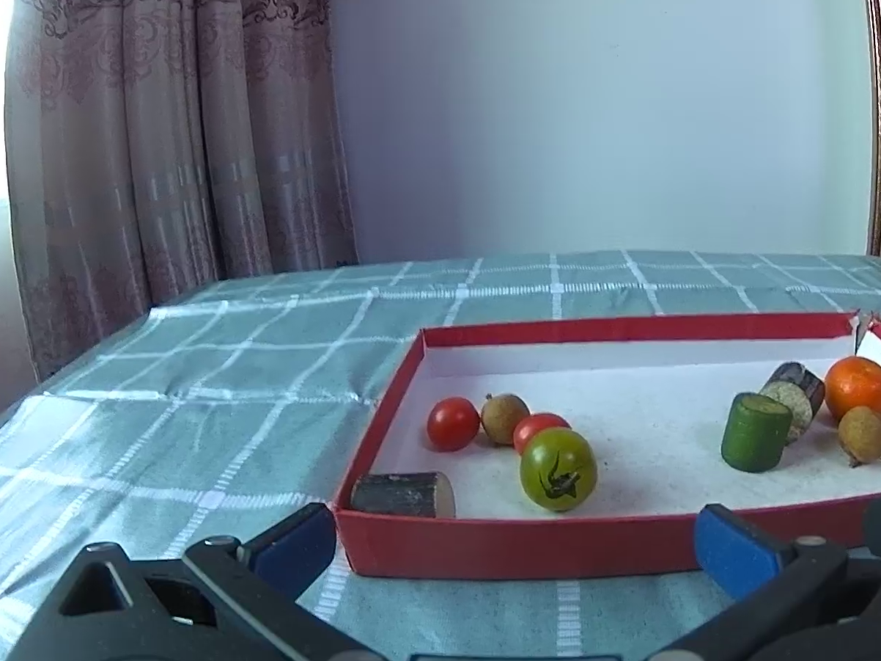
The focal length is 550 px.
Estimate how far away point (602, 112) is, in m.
1.077
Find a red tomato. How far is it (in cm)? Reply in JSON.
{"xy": [452, 425], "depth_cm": 27.6}
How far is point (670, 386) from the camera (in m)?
0.333
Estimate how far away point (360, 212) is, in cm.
133.6
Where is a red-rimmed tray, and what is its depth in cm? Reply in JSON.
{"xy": [648, 389], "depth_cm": 33.2}
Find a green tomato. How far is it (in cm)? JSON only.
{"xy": [558, 468], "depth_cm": 21.9}
